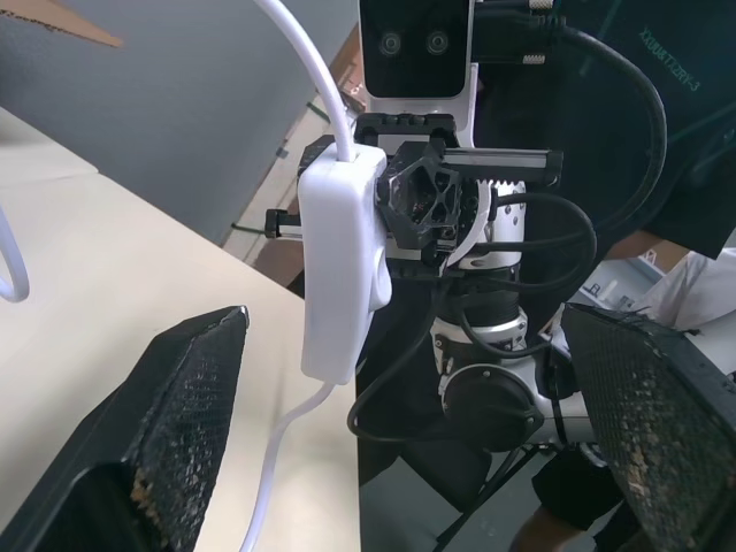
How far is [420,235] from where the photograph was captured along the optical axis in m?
0.13

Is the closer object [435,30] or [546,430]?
[435,30]

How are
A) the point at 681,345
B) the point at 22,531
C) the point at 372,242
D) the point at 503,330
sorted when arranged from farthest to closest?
1. the point at 503,330
2. the point at 372,242
3. the point at 681,345
4. the point at 22,531

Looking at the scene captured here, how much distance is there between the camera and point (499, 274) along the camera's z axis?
0.31 metres

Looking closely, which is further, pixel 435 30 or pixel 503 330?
pixel 503 330

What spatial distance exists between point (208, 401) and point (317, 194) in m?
0.05

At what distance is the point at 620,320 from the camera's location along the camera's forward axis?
8.4cm

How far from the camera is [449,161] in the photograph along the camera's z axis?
0.15 m

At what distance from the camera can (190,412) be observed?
0.232 feet

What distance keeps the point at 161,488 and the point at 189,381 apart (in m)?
0.02

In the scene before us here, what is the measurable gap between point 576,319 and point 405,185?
0.169ft

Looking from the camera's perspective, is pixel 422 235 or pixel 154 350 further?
pixel 422 235

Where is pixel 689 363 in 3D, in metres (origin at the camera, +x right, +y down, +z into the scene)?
(0.048, 0.013, 0.067)

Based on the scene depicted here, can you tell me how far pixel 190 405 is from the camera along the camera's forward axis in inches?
2.79

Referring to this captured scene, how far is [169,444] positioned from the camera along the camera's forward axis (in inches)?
2.52

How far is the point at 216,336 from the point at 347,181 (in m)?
0.04

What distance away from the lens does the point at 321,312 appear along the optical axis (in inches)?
4.28

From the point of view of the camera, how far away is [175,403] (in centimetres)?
6.6

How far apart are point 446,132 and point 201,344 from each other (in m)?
0.12

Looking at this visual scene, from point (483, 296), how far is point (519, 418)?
0.320 feet

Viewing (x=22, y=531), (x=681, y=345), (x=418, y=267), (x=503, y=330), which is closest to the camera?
(x=22, y=531)

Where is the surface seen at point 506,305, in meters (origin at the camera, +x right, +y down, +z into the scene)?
(0.097, 0.019, 0.317)

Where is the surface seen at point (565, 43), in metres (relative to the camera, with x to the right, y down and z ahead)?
(0.073, -0.087, 0.166)
